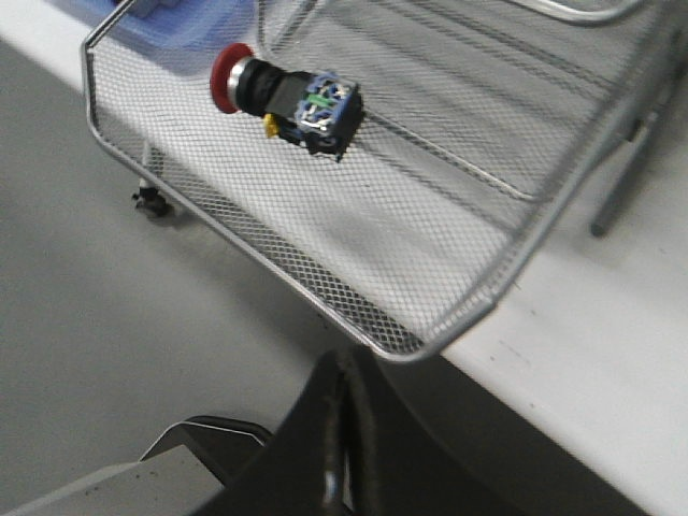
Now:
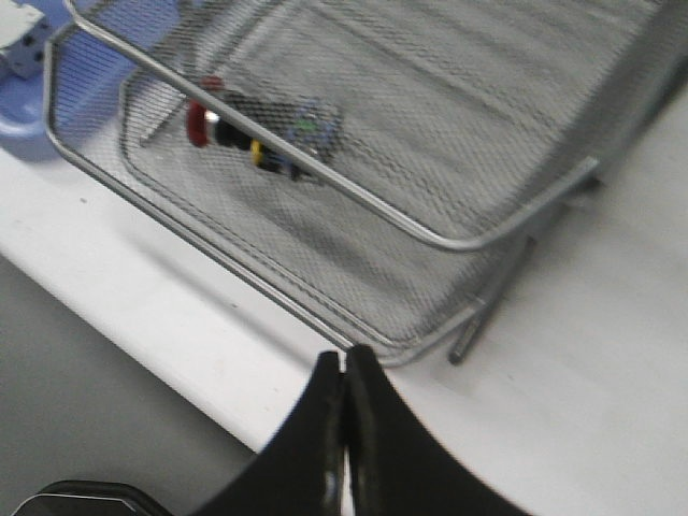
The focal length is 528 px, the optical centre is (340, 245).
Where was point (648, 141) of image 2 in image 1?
out of view
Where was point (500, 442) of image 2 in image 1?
[650, 312]
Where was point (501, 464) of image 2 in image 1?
[652, 334]
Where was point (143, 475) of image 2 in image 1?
[270, 417]
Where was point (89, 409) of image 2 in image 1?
[223, 354]
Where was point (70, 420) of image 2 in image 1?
[206, 364]
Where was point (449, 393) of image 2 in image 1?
[592, 266]
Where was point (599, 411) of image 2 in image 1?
out of view
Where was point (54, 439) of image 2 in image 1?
[193, 380]
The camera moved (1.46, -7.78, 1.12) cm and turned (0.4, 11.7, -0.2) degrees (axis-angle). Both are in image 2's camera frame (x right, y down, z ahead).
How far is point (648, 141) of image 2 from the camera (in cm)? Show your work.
In image 1: out of view, so can't triangulate
Depth by eye ~ 40.6 cm
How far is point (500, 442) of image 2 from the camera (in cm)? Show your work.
In image 1: (650, 312)
Lens distortion: small
Without the rotation = (650, 312) rotated by (-0.4, -11.7, 0.2) degrees = (519, 310)
Shift in y = 310 - 442 = -132 px
Pixels from centre = 310 - 245 = 65 px
Depth = (focal length * move down - pixels from centre * move ahead) / shift = (528 * (-7.78) - 65 * 1.12) / (-132) = (-4107.84 - 72.8) / (-132) = -4180.64 / (-132) = 31.7 cm
